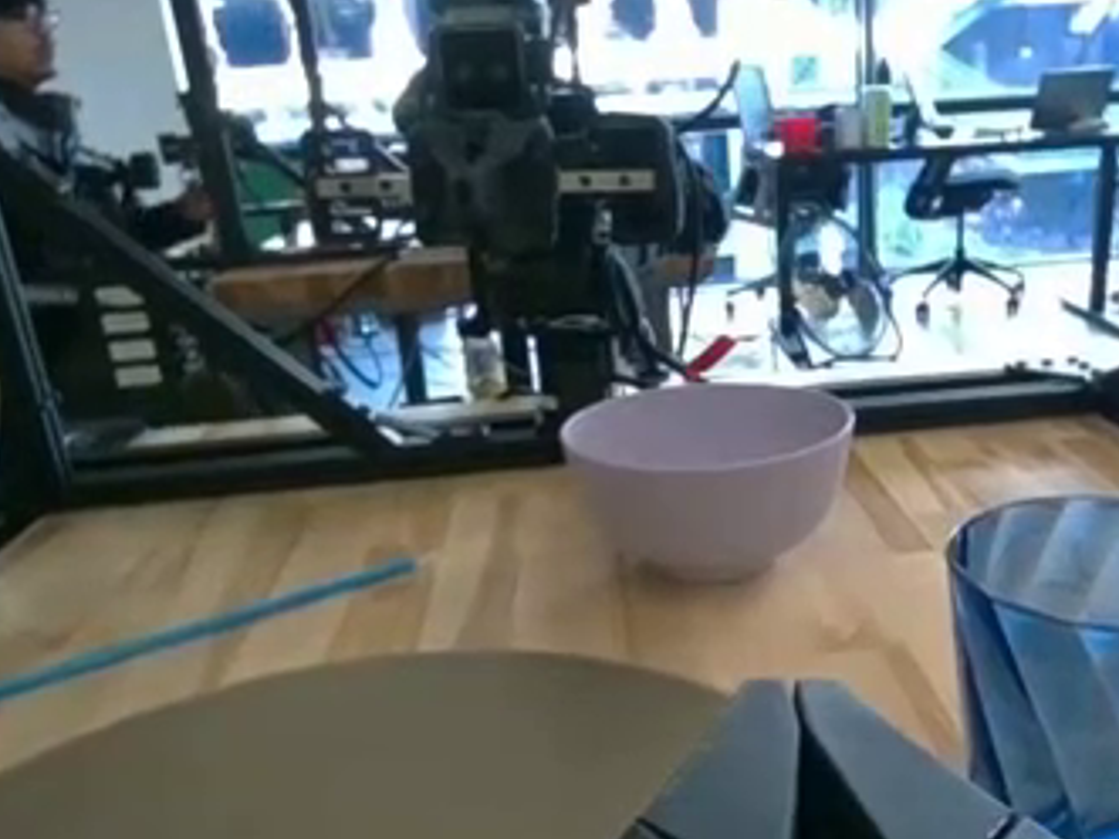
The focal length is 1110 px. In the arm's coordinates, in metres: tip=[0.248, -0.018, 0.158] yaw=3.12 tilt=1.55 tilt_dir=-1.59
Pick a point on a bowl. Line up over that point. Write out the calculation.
Bowl: pixel (738, 502)
Spot straight below the gripper: below the image
Error right in the image: about -0.008 m
Error up in the image: about 0.383 m
Image right, in the arm's axes = (cos(yaw), sin(yaw)) = (cos(3.12), sin(3.12)) = (-1.000, 0.022)
Image up, in the arm's axes = (-sin(yaw), cos(yaw)) = (-0.022, -1.000)
Move = error right * image right + error up * image up = -0.008 * (-1.000, 0.022) + 0.383 * (-0.022, -1.000) = (0.000, -0.383) m
Target = tip + move = (0.248, -0.018) + (0.000, -0.383) = (0.248, -0.401) m
Distance to move = sqrt(0.000^2 + (-0.383)^2) = 0.383 m
Lined up before the move (within 0.02 m)? 0.383 >= 0.02, so no
